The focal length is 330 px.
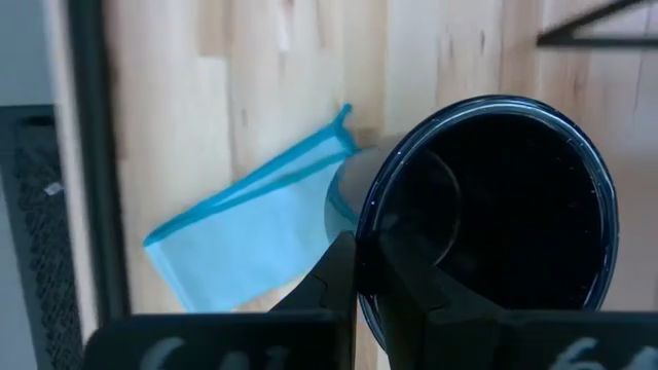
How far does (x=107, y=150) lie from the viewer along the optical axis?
0.910 ft

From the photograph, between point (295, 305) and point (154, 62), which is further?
point (154, 62)

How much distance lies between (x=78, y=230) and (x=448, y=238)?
299 mm

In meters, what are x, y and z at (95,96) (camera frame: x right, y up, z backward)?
(-0.191, 0.074, -0.265)

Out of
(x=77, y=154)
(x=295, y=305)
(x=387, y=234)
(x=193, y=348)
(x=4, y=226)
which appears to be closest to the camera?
(x=193, y=348)

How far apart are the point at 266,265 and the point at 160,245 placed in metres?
0.089

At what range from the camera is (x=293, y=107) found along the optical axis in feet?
0.927

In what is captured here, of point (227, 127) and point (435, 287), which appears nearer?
point (435, 287)

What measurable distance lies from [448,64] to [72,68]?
30.5cm

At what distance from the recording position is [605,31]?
0.916 feet

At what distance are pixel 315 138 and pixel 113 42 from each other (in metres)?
0.184

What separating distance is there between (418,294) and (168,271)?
0.273 metres

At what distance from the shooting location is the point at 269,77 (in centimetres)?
27.9

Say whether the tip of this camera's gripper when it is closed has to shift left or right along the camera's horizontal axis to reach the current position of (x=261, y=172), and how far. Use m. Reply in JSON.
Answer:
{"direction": "left", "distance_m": 0.069}

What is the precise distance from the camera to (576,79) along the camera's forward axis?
0.285 meters

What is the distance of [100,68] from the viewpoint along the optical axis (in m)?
0.264

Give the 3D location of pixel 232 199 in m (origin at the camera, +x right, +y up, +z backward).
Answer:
(-0.084, -0.010, -0.280)

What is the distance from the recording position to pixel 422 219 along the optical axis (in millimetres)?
168

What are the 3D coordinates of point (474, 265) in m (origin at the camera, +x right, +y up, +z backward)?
(0.068, -0.037, -0.159)

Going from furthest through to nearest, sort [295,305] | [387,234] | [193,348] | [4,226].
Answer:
[4,226] > [387,234] > [295,305] > [193,348]

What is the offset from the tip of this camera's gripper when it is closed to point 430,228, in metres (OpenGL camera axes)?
(0.040, -0.002, -0.060)

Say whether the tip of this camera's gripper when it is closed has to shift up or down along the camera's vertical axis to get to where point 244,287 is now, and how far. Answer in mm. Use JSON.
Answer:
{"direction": "down", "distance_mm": 67}

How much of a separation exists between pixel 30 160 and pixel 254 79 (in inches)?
20.12

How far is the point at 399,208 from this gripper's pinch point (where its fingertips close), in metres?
0.060

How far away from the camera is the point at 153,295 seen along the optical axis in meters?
0.303

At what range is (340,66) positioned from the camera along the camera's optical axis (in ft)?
0.914

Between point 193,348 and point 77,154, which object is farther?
point 77,154
